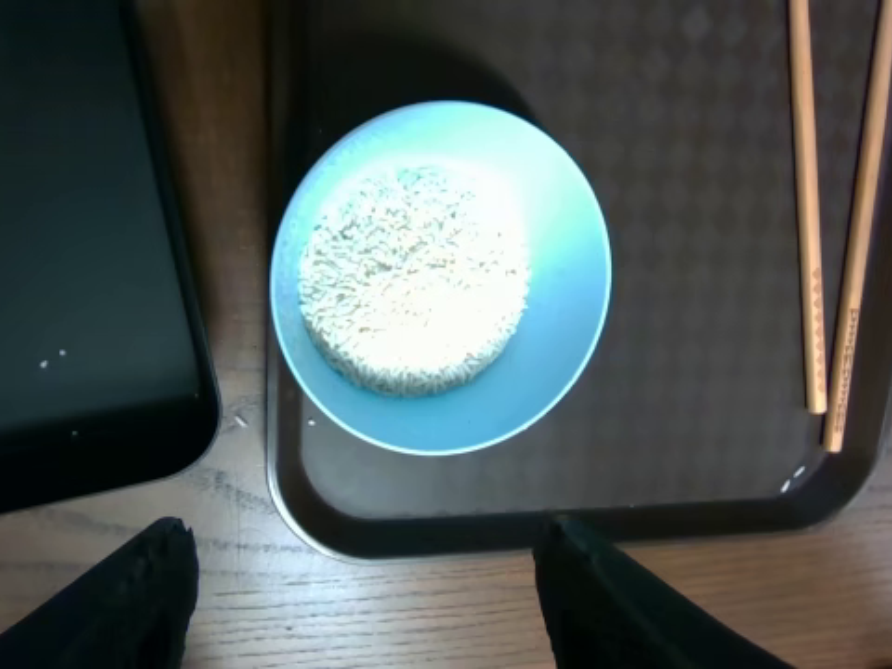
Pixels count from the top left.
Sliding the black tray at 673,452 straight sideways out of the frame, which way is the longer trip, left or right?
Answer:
left
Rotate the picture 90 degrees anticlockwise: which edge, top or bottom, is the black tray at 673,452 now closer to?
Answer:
top
